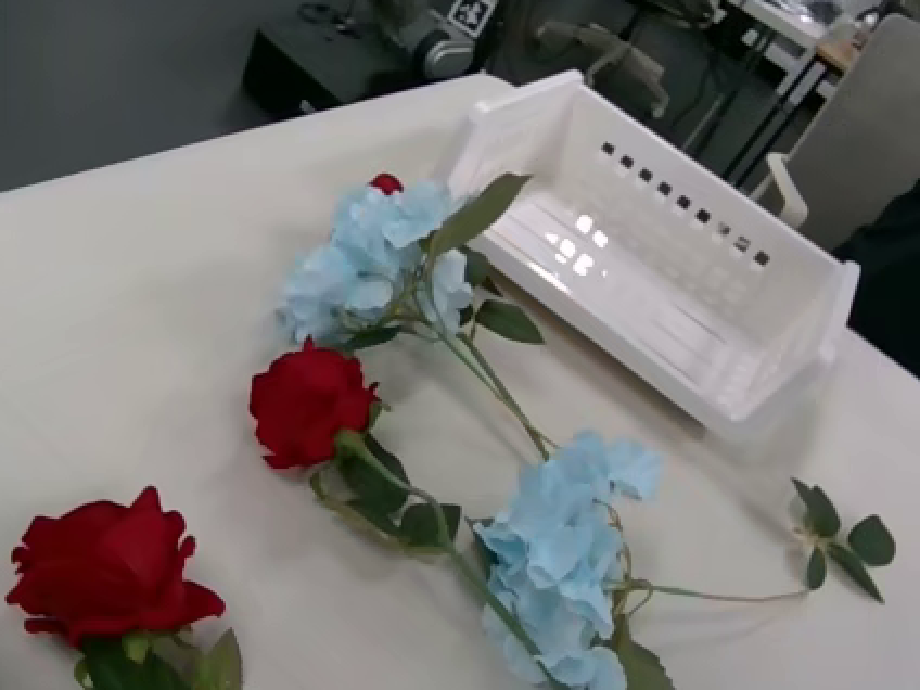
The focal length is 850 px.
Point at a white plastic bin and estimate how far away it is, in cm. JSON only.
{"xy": [647, 263], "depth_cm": 92.5}
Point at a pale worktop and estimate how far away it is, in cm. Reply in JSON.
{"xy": [74, 341], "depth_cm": 52.7}
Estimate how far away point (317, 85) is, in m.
2.222
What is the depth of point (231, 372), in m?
0.565
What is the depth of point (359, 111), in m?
0.907
